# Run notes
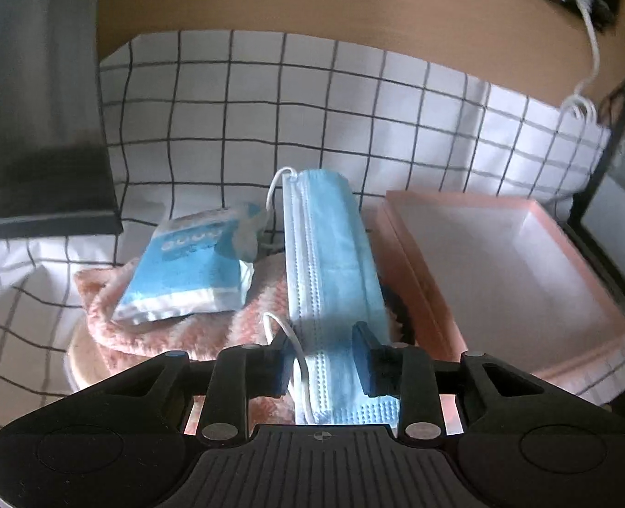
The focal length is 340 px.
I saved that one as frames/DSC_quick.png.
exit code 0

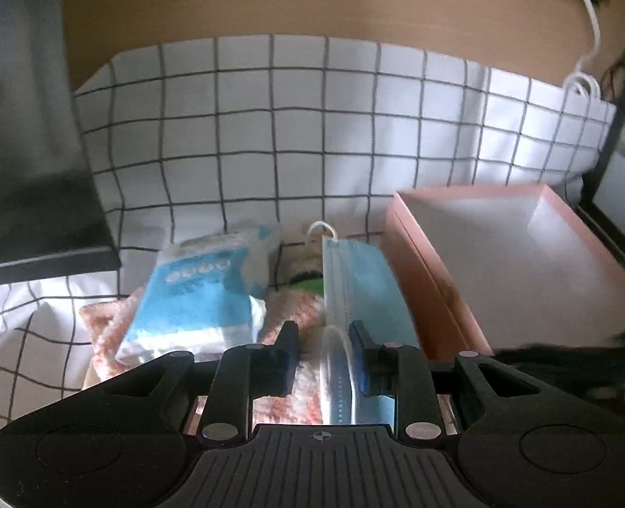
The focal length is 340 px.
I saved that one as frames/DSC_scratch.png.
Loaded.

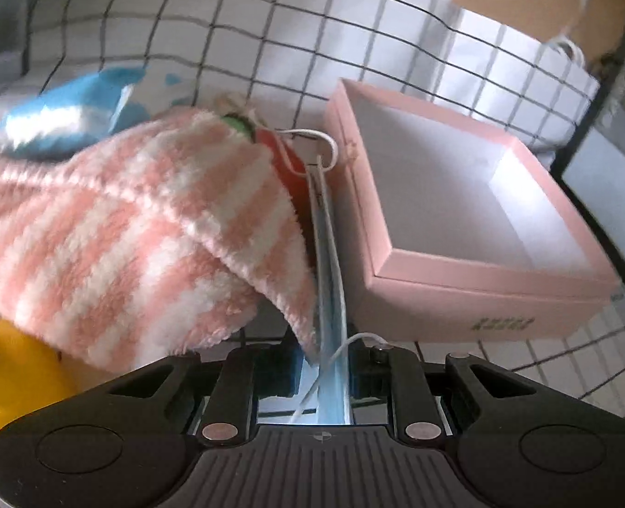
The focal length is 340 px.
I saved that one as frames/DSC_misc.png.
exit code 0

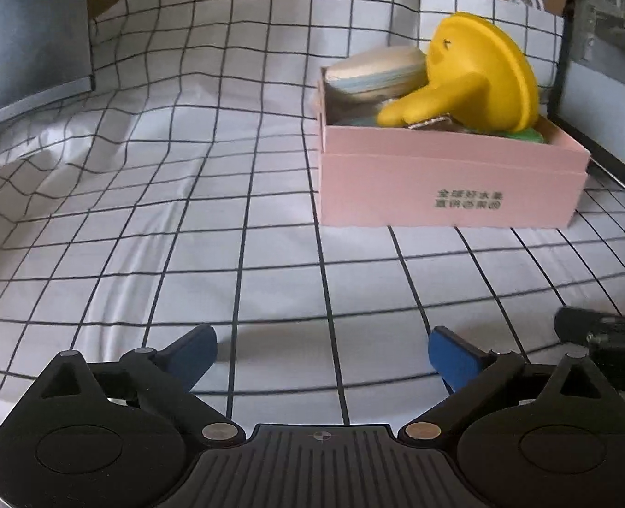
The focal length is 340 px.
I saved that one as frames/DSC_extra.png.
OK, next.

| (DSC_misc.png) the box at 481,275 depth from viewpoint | 14cm |
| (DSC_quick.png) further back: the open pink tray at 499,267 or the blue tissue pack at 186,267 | the open pink tray |
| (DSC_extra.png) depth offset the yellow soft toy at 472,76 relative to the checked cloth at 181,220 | -6cm |
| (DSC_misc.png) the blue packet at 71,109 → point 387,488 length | 18cm |
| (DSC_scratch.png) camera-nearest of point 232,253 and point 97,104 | point 232,253 |
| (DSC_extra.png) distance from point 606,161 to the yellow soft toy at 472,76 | 24cm |
